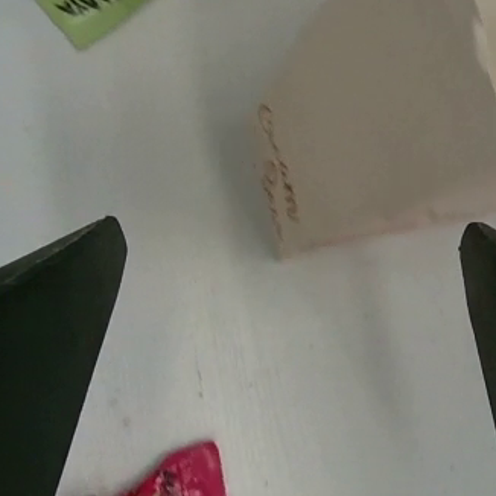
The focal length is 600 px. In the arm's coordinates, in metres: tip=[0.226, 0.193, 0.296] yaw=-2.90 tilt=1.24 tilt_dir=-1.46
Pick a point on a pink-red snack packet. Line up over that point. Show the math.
Pink-red snack packet: pixel (183, 495)
Going straight down, the gripper lands at: (162, 320)
Gap right in the picture ≈ 0.021 m
Gap up in the picture ≈ -0.106 m
Picture right, in the arm's axes = (cos(yaw), sin(yaw)) = (cos(-2.90), sin(-2.90)) = (-0.971, -0.239)
Picture up, in the arm's axes = (-sin(yaw), cos(yaw)) = (0.239, -0.971)
Move = gap right · picture right + gap up · picture up = 0.021 · (-0.971, -0.239) + (-0.106) · (0.239, -0.971) = (-0.046, 0.098) m
Target = tip + move = (0.226, 0.193) + (-0.046, 0.098) = (0.180, 0.291) m
Distance to move = √((-0.046)² + 0.098²) = 0.108 m
Already lined up (within 0.02 m)? 0.108 ≥ 0.02, so no
